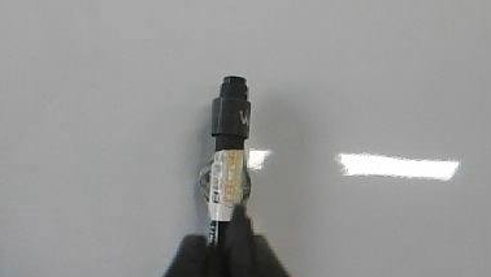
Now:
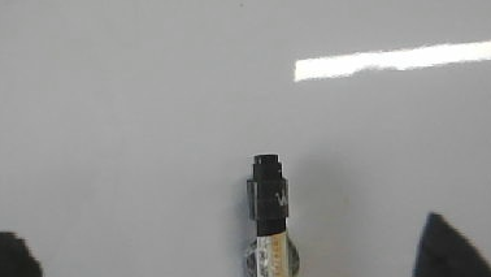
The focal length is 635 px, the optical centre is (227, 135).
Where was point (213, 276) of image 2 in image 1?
[166, 189]
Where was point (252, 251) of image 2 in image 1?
[208, 169]
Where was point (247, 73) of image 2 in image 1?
[230, 4]
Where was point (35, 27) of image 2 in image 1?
out of view
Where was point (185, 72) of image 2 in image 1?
out of view
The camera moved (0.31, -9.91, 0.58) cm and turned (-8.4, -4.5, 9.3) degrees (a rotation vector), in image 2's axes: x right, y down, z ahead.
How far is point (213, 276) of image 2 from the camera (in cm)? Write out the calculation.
In image 1: (166, 189)
Lens distortion: small
With the camera's turn undone = (166, 189) rotated by (8.4, 4.5, -9.3) degrees = (218, 101)
Shift in y = 101 - 276 = -175 px
Pixels from centre = 101 - 135 = -34 px
Depth = (focal length * move down - pixels from centre * move ahead) / shift = (635 * (-9.91) - (-34) * 0.58) / (-175) = (-6292.85 - (-19.72)) / (-175) = -6273.13 / (-175) = 35.8 cm
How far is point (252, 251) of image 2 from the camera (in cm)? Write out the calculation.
In image 1: (208, 169)
Lens distortion: small
With the camera's turn undone = (208, 169) rotated by (8.4, 4.5, -9.3) degrees = (256, 75)
Shift in y = 75 - 251 = -176 px
Pixels from centre = 75 - 135 = -60 px
Depth = (focal length * move down - pixels from centre * move ahead) / shift = (635 * (-9.91) - (-60) * 0.58) / (-176) = (-6292.85 - (-34.8)) / (-176) = -6258.05 / (-176) = 35.6 cm
